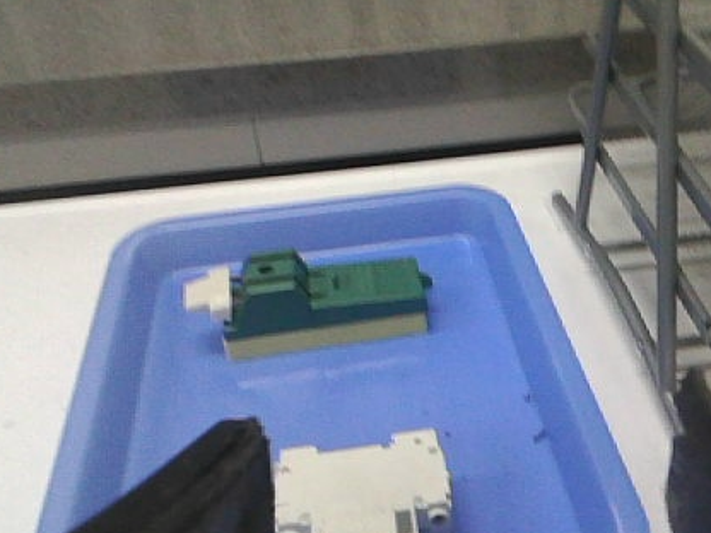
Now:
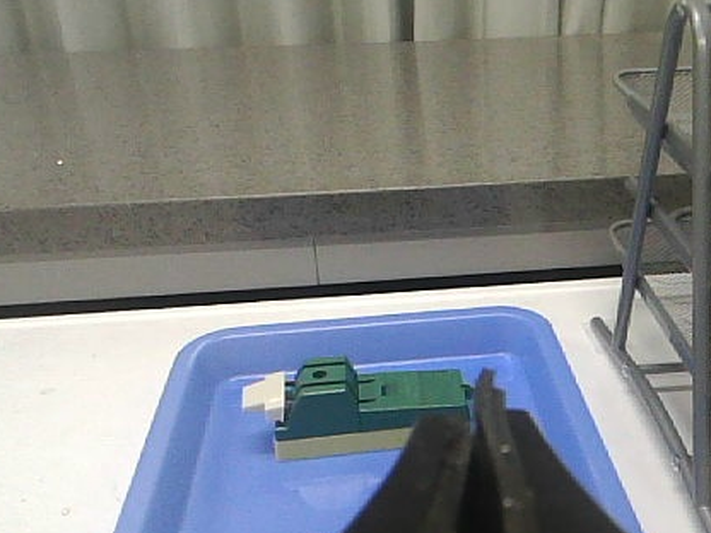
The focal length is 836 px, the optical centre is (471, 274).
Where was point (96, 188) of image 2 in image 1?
[4, 65]
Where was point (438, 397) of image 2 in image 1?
[394, 288]
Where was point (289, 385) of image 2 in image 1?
[235, 281]
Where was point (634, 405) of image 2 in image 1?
[597, 287]
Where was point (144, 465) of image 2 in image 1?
[85, 374]
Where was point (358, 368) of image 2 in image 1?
[308, 259]
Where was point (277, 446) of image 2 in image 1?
[227, 346]
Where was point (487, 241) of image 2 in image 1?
[440, 110]
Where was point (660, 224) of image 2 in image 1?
[622, 91]
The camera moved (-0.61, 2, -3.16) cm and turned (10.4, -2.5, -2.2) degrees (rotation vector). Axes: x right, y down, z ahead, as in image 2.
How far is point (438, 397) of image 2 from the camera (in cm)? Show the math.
Match in image 1: (394, 288)
Lens distortion: small
Without the rotation = (394, 288) rotated by (-10.4, 2.5, 2.2) degrees = (426, 439)
Shift in y = 439 - 397 = 42 px
Pixels from centre = 439 - 274 = 165 px
Depth = (focal length * move down - pixels from centre * move ahead) / shift = (836 * 2 - 165 * (-3.16)) / 42 = (1672 - (-521.4)) / 42 = 2193.4 / 42 = 52.2 cm
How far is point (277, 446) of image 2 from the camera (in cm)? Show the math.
Match in image 1: (227, 346)
Lens distortion: small
Without the rotation = (227, 346) rotated by (-10.4, 2.5, 2.2) degrees = (254, 492)
Shift in y = 492 - 446 = 46 px
Pixels from centre = 492 - 274 = 218 px
Depth = (focal length * move down - pixels from centre * move ahead) / shift = (836 * 2 - 218 * (-3.16)) / 46 = (1672 - (-688.88)) / 46 = 2360.88 / 46 = 51.3 cm
